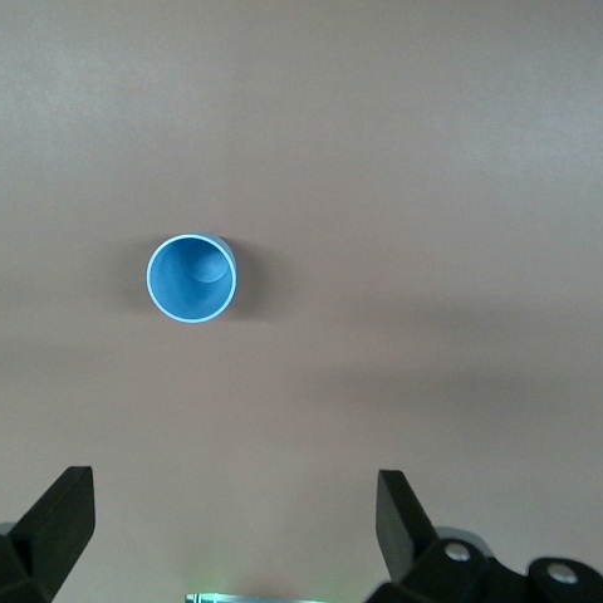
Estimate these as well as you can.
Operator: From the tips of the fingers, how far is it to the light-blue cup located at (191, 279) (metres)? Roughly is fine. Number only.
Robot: 0.38
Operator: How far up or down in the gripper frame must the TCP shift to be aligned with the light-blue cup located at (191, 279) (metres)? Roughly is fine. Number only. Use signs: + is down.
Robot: -0.04
